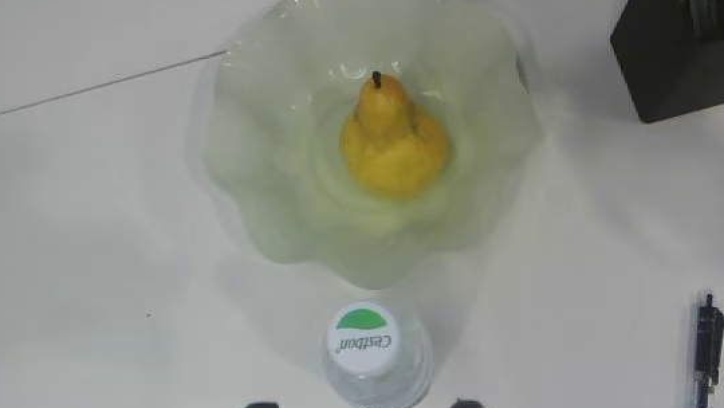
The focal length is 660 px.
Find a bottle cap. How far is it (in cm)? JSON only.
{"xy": [362, 341], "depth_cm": 27.8}
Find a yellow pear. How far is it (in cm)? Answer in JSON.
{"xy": [394, 146], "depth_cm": 41.6}
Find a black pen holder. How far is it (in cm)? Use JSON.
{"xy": [677, 73], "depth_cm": 40.5}
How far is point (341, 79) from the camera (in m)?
0.494
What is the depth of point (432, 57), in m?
0.476
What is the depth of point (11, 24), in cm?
54.8
